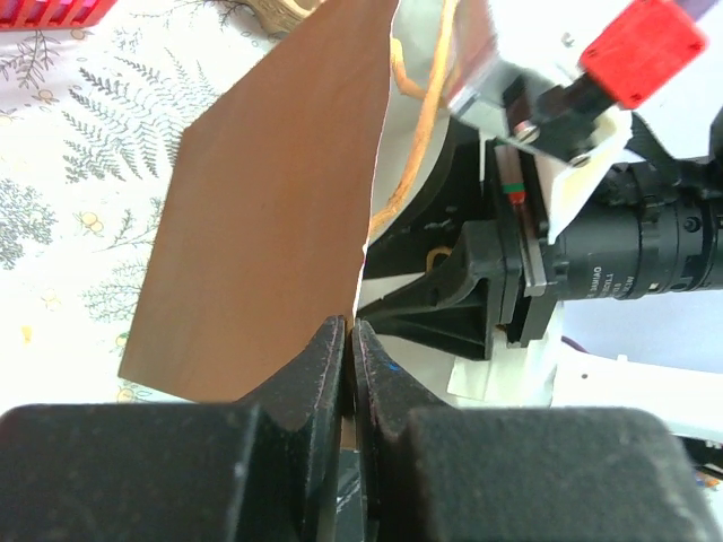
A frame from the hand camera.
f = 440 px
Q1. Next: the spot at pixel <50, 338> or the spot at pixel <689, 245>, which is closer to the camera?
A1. the spot at pixel <689, 245>

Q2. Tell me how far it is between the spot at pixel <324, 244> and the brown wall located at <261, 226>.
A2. 5.5 centimetres

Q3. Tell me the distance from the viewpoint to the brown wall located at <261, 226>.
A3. 20.3 centimetres

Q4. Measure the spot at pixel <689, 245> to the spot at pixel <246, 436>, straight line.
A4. 19.5 centimetres

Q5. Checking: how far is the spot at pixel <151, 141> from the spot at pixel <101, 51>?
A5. 7.4 centimetres

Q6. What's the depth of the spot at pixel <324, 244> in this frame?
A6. 15.9 centimetres

